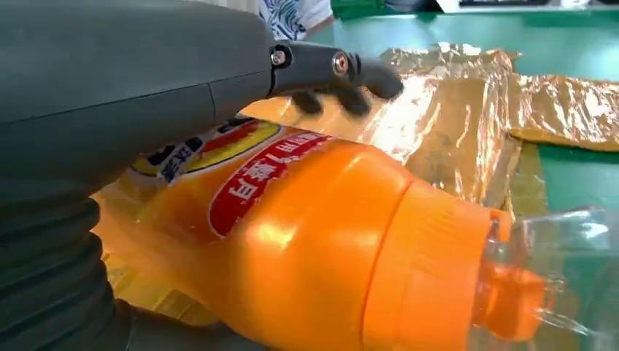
Query: Find which of the surface at [578, 169] and the surface at [409, 31] lies farther from the camera.
Result: the surface at [409, 31]
Query: Can you tell if the surface at [580, 177] is more than 30 centimeters away from the camera?
Result: no
Query: Is the surface at [528, 149] less than 30 centimeters from the camera?
Result: yes
Query: So how far away from us is the surface at [579, 158] in this picture? In centimetres, please.
Result: 20.8 centimeters
Query: From where this photo was taken, how far away is the surface at [557, 189]? In centimetres, please.
Result: 18.9 centimeters
Query: From where this photo was taken, how far away is the surface at [555, 172]? In centimetres, please.
Result: 20.0 centimeters
